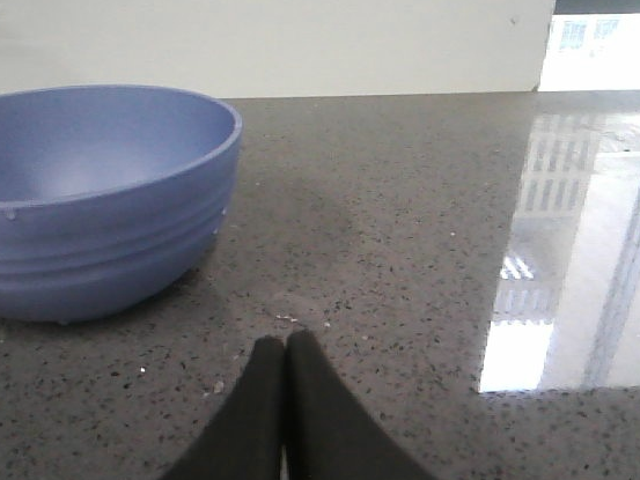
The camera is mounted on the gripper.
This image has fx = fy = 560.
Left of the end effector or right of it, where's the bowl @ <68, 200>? From what I can see, left.
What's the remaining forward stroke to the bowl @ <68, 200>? That'd be 7.0cm.
